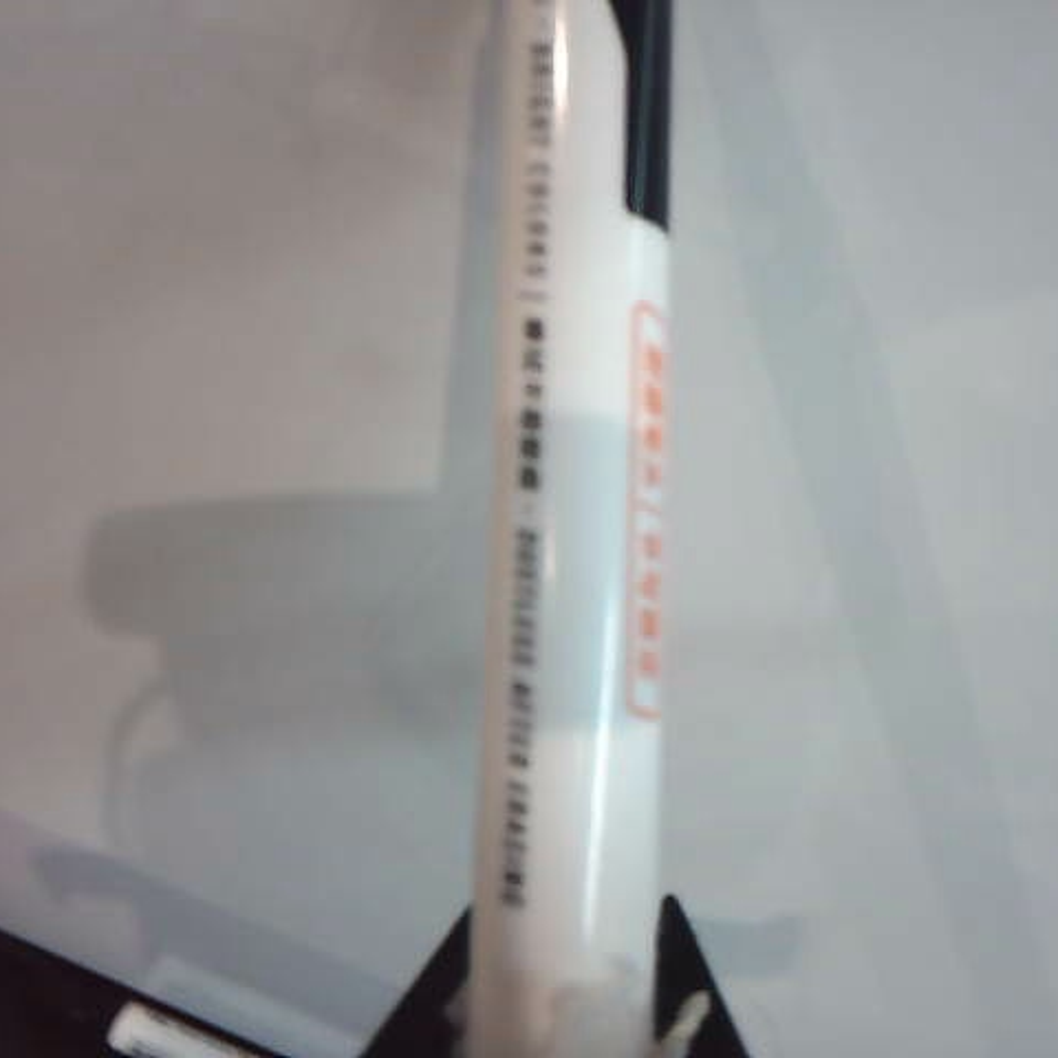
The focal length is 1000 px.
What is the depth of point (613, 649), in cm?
8.4
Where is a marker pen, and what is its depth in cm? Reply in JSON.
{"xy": [569, 739], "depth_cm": 8.2}
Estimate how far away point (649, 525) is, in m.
0.09
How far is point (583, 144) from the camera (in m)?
0.09
